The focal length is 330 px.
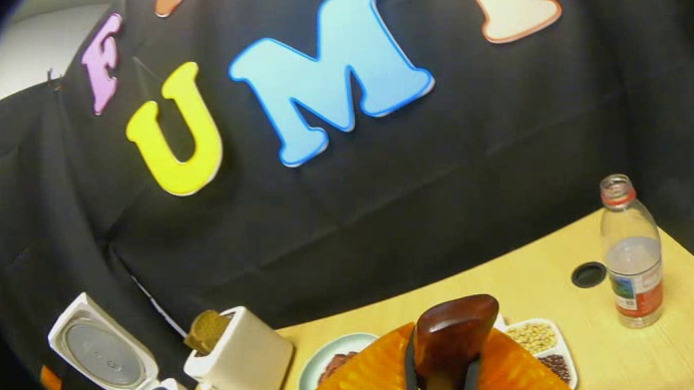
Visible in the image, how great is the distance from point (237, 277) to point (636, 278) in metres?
0.88

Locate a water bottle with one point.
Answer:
[633, 256]

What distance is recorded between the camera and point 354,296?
0.78 meters

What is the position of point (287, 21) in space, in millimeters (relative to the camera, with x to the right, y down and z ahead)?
(-153, -405, 584)

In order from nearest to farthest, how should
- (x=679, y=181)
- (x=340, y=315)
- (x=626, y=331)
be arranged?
(x=626, y=331) < (x=679, y=181) < (x=340, y=315)

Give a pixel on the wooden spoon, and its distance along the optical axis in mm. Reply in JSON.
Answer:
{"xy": [451, 331], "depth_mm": 85}

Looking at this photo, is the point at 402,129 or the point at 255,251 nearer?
the point at 402,129

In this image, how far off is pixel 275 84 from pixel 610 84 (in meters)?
0.68

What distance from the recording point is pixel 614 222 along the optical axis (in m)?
0.20

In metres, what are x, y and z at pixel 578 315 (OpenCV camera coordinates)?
(0.281, 0.183, 0.302)

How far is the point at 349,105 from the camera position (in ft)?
2.01

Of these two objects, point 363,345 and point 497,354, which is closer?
point 497,354

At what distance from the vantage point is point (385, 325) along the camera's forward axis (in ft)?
1.82

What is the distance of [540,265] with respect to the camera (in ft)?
1.43

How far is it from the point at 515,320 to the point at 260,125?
63.6cm

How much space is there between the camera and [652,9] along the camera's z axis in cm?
28.0

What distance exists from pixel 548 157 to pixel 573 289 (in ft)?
1.03

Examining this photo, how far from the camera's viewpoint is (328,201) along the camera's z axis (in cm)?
69.3

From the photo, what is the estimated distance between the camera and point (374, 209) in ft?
2.21
